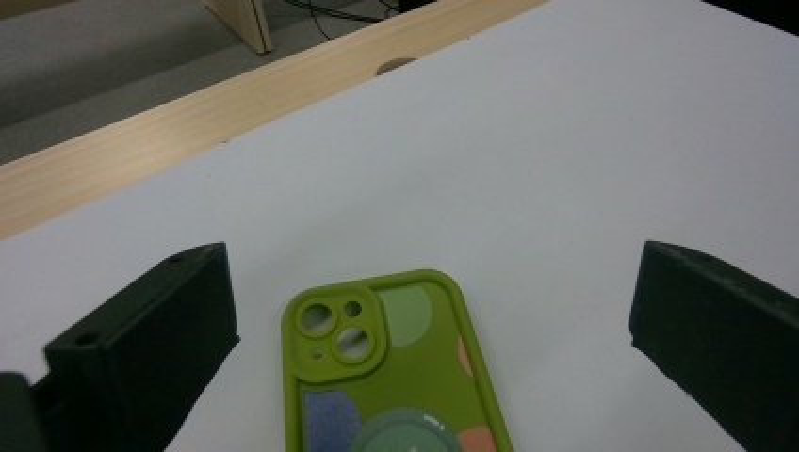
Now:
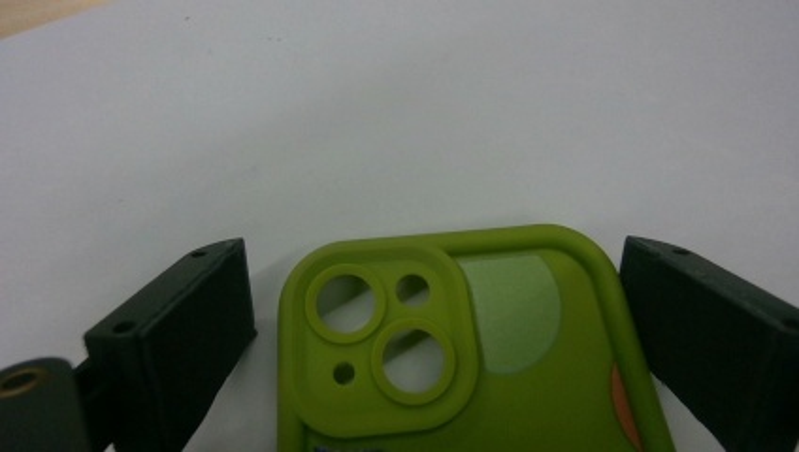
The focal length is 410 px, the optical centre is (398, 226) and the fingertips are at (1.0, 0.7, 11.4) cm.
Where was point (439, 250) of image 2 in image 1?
[365, 287]
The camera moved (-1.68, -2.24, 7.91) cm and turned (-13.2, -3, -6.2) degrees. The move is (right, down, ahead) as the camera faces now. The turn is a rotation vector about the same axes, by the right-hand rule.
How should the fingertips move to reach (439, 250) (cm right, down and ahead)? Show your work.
In image 1: (365, 287)
Lens distortion: small
With the camera's turn undone = (365, 287) rotated by (13.2, 3, 6.2) degrees = (386, 189)
Disparity in y = 189 − 250 = -61 px
Pixels from centre = 189 − 226 = -37 px
Depth = (focal length × move down − pixels from centre × move ahead) ÷ disparity = (410 × (-2.24) − (-37) × 7.91) ÷ (-61) = (-918.4 − (-292.67)) ÷ (-61) = -625.73 ÷ (-61) = 10.3 cm
Right of the camera = (x − centre x) × depth ÷ focal length = (439 − 398) × 10.3 ÷ 410 = 1.0 cm
Down from the camera = (y − centre y) × depth ÷ focal length = (250 − 226) × 10.3 ÷ 410 = 0.6 cm
From the fingertips = (right, down, depth) − fingertips = (1.0, 0.6, 10.3) − (1.0, 0.7, 11.4) = (0.0, -0.1, -1.1) cm
Would the fingertips close on that exact spot? yes
